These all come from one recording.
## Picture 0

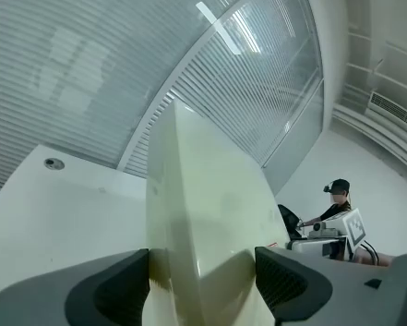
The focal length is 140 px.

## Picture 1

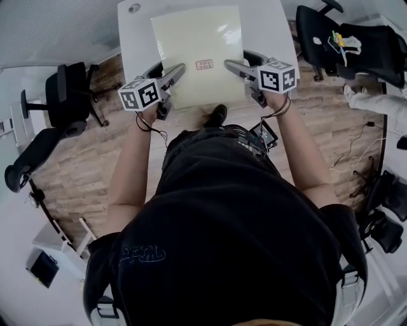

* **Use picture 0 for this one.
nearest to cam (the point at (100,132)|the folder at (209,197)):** the folder at (209,197)
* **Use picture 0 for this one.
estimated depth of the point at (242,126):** 0.852 metres
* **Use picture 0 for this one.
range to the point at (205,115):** 0.678 metres
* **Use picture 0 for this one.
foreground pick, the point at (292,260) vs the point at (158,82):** the point at (292,260)
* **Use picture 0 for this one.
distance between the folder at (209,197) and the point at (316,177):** 2.371 metres
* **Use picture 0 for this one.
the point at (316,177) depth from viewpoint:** 1.756 metres
